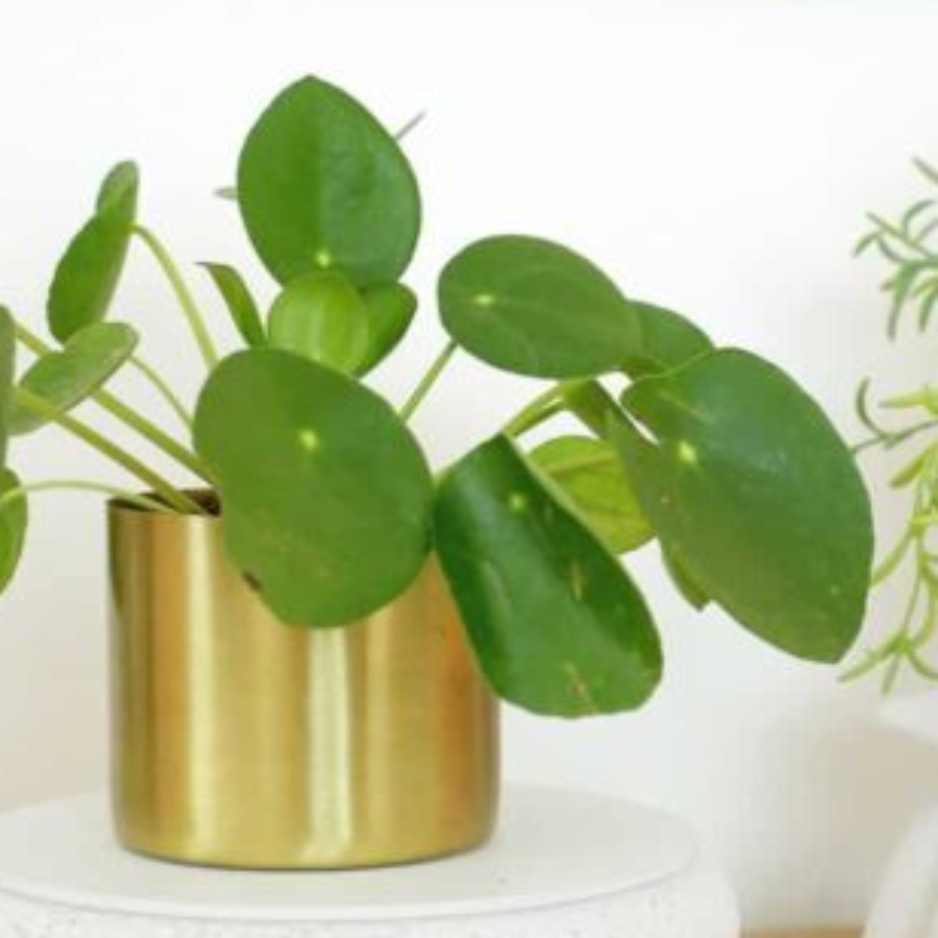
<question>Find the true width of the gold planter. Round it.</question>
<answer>The span of the gold planter from edge to edge is 9 centimeters.</answer>
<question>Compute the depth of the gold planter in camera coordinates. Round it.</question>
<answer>From the viewpoint of this photo, the gold planter is 90 centimeters away.</answer>
